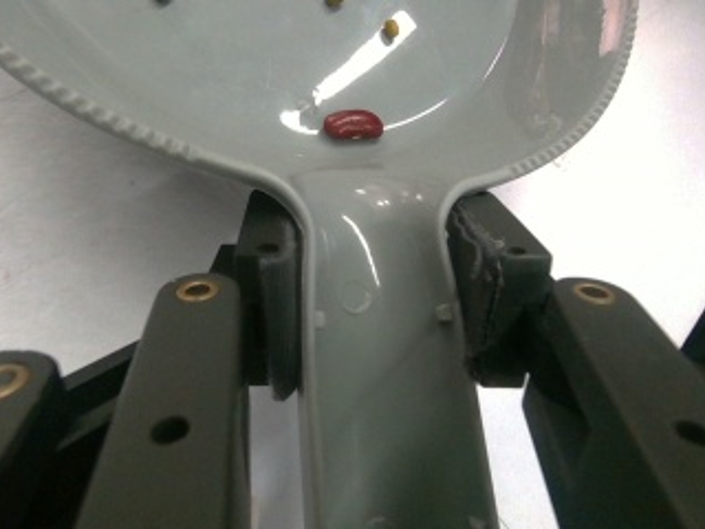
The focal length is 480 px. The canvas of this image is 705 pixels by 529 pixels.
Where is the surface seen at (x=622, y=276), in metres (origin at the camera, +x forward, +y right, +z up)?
(0.189, 0.105, -0.005)

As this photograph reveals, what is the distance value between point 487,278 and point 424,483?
0.113ft

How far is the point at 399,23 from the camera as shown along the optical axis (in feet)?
0.43

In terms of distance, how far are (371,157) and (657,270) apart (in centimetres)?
14.7

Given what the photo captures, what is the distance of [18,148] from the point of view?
125mm

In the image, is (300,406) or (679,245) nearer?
(300,406)

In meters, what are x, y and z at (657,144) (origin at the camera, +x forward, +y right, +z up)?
(0.223, 0.140, 0.055)

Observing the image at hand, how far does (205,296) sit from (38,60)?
0.05 meters

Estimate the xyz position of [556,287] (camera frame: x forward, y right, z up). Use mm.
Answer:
(79, 33, -4)

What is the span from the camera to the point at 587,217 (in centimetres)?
19.2

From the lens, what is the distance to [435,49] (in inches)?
5.13

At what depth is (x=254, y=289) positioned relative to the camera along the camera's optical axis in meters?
0.08

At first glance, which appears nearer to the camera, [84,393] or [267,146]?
[84,393]

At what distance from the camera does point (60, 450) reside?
0.06 m

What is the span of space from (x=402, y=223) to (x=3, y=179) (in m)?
0.11

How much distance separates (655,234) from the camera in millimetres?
203

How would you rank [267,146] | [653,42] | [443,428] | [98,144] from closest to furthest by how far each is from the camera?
[443,428] < [267,146] < [98,144] < [653,42]

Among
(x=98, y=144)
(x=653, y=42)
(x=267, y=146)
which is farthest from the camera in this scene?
(x=653, y=42)

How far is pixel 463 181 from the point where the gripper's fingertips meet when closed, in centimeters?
2.7

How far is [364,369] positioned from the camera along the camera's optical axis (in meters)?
0.08

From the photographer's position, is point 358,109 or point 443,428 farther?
point 358,109

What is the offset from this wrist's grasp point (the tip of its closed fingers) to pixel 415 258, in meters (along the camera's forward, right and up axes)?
(-0.018, 0.010, -0.004)

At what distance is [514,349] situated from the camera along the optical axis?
0.273 ft

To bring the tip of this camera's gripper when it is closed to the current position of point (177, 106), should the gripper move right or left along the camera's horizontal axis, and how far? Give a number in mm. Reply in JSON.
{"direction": "left", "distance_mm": 39}

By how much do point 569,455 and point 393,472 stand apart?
0.086ft

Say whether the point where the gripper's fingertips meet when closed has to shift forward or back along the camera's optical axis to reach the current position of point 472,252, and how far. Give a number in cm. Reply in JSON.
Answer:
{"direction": "back", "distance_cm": 2.3}
